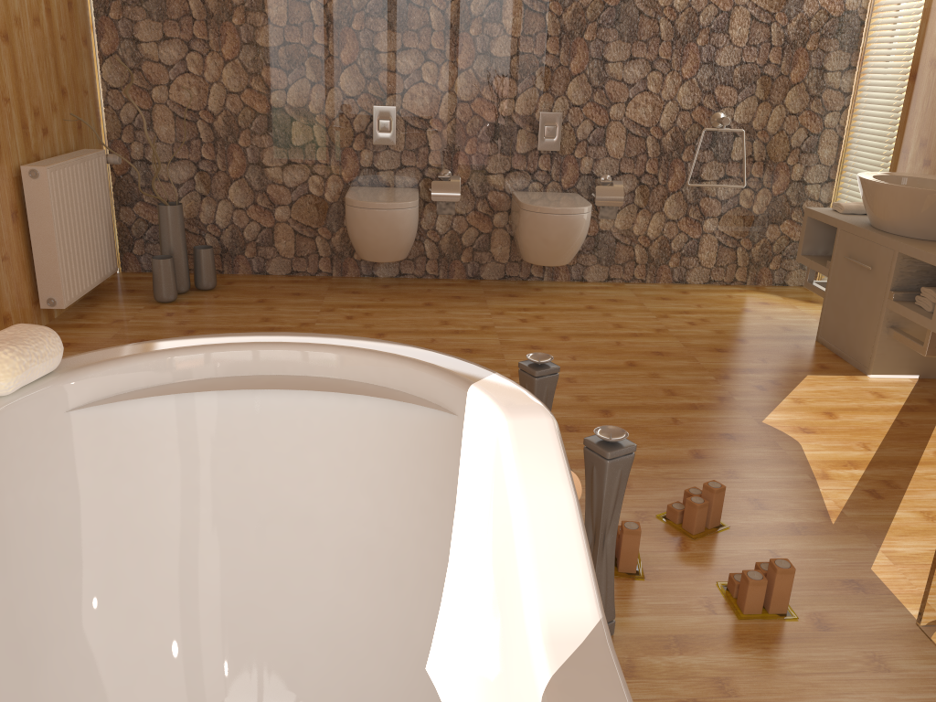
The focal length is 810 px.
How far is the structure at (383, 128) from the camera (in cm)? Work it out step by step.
Endpoints: (384, 106), (384, 145)
True span ≈ 20.7 cm
Span in the image = 145 - 106 = 39 px
Distance = focal length × true span / span in the image = 810 × 20.7 / 39 = 429.9 cm
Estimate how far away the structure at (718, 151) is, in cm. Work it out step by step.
Endpoints: (716, 111), (716, 186)
True span ≈ 40.4 cm
Span in the image = 186 - 111 = 75 px
Distance = focal length × true span / span in the image = 810 × 40.4 / 75 = 436.3 cm
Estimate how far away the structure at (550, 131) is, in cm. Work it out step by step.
Endpoints: (551, 112), (549, 151)
True span ≈ 20.8 cm
Span in the image = √((551 - 549)² + (151 - 112)²) = 39 px
Distance = focal length × true span / span in the image = 810 × 20.8 / 39 = 432.0 cm
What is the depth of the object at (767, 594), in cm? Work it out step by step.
Endpoints: (716, 584), (792, 584)
True span ≈ 17.5 cm
Span in the image = 792 - 716 = 76 px
Distance = focal length × true span / span in the image = 810 × 17.5 / 76 = 186.5 cm
